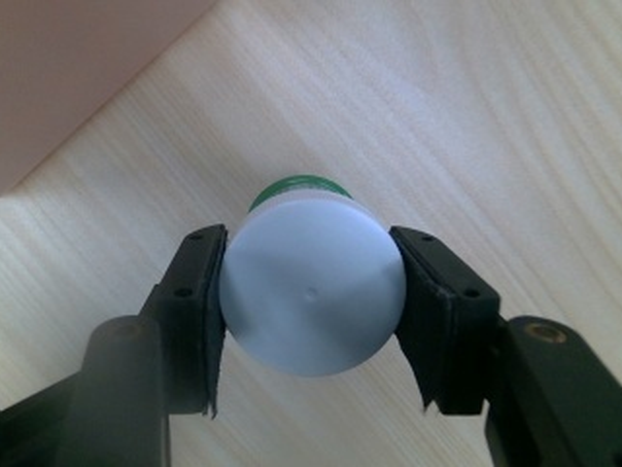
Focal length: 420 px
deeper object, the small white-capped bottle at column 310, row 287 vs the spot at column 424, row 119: The spot at column 424, row 119.
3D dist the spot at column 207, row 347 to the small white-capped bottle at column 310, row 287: 24 millimetres.
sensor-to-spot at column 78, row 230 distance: 169 millimetres.
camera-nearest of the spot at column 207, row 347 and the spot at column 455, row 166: The spot at column 207, row 347.
